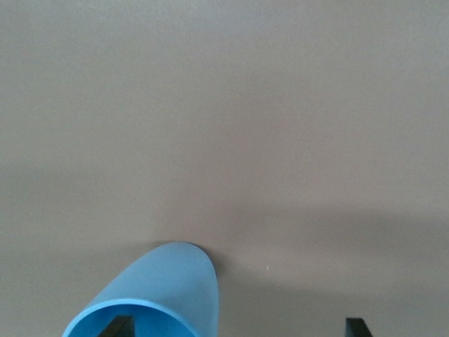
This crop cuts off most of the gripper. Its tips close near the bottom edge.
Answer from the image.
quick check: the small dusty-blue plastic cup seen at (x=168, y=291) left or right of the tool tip left
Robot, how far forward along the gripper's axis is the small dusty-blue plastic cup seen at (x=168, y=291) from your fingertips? 32 millimetres
